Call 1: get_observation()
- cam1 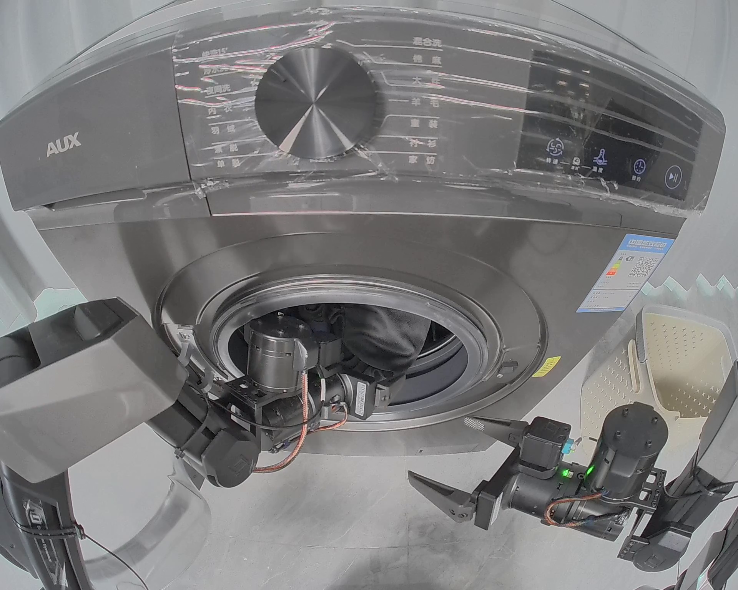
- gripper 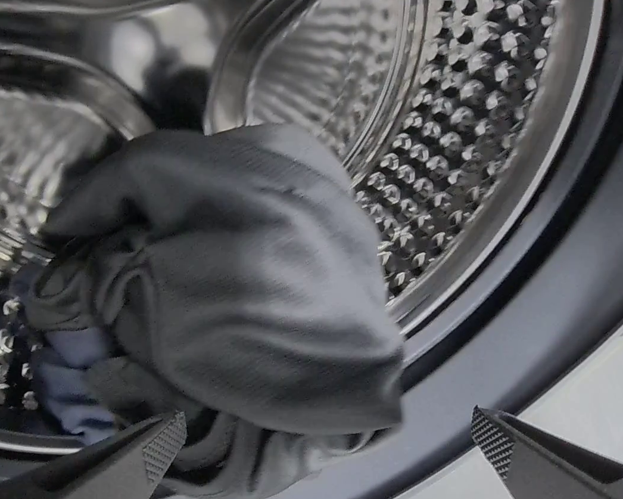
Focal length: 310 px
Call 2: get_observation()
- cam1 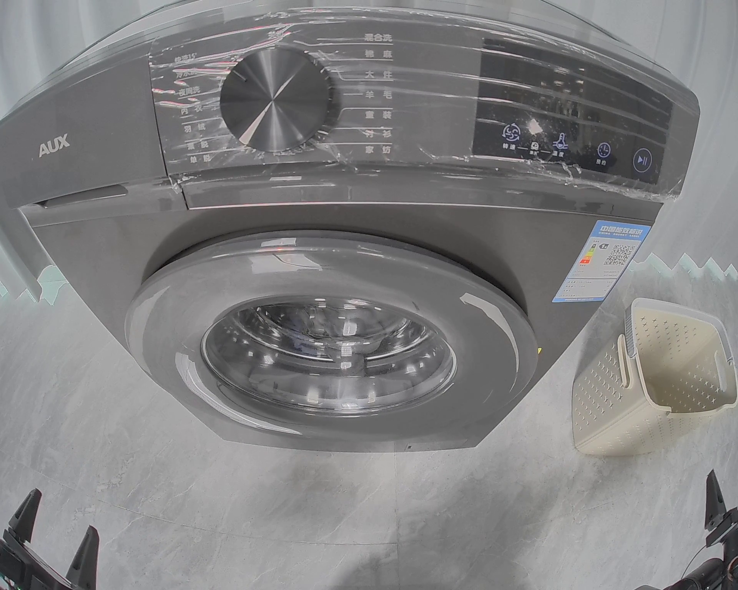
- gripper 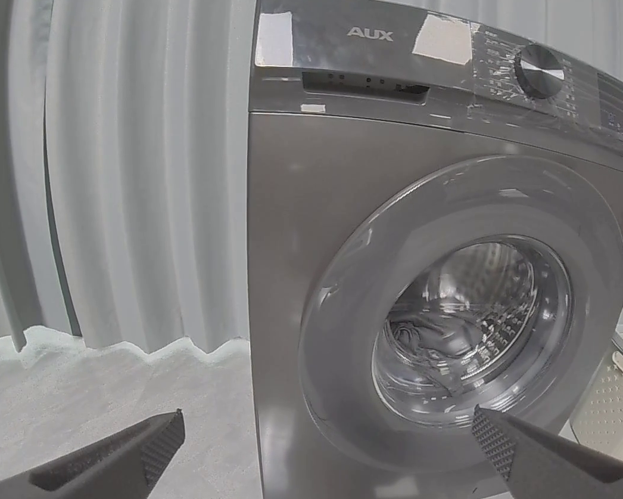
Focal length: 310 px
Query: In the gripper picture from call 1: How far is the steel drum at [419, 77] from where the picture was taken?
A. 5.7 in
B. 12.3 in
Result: B.
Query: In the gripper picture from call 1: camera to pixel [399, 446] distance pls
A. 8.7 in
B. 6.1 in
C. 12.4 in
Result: B.
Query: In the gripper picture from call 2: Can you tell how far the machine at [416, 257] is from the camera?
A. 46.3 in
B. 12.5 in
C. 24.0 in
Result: B.
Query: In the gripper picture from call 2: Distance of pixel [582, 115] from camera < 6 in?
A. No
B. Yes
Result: A.
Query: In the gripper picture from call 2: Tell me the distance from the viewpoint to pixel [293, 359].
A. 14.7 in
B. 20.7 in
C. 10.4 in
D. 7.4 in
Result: A.
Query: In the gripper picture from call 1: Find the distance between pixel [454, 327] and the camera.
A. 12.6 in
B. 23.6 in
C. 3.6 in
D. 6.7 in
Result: D.
